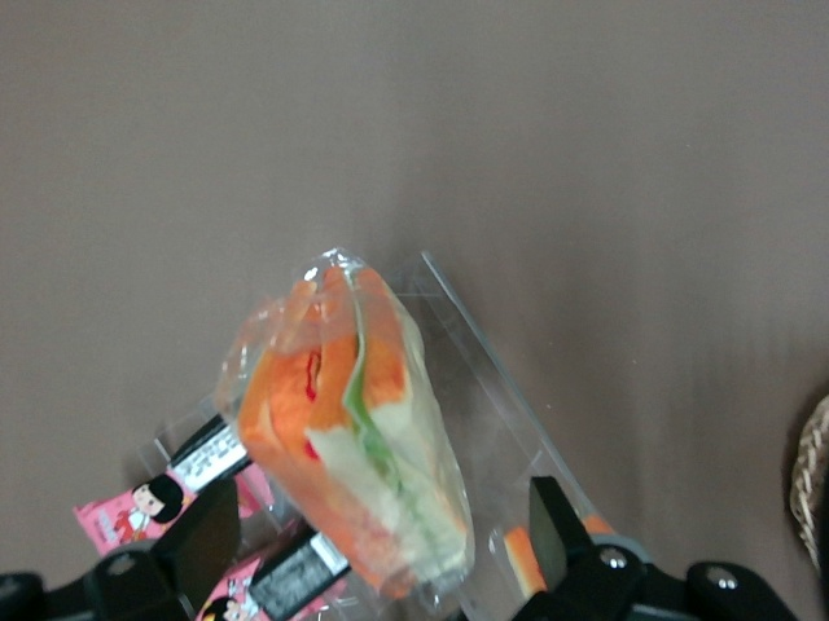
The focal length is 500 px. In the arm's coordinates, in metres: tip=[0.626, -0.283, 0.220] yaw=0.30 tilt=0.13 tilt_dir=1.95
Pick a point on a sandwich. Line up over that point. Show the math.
Sandwich: at (351, 427)
Going straight down, the gripper lands at: (388, 482)
Offset right in the image: about -0.008 m
Offset up in the image: about 0.022 m
Image right, in the arm's axes = (cos(yaw), sin(yaw)) = (cos(0.30), sin(0.30)) = (0.955, 0.296)
Image up, in the arm's axes = (-sin(yaw), cos(yaw)) = (-0.296, 0.955)
Move = offset right * image right + offset up * image up = -0.008 * (0.955, 0.296) + 0.022 * (-0.296, 0.955) = (-0.014, 0.019) m
New position = tip + move = (0.626, -0.283) + (-0.014, 0.019) = (0.612, -0.264) m
Distance to move = sqrt((-0.014)^2 + 0.019^2) = 0.024 m
Already lined up (within 0.02 m)? 0.024 >= 0.02, so no
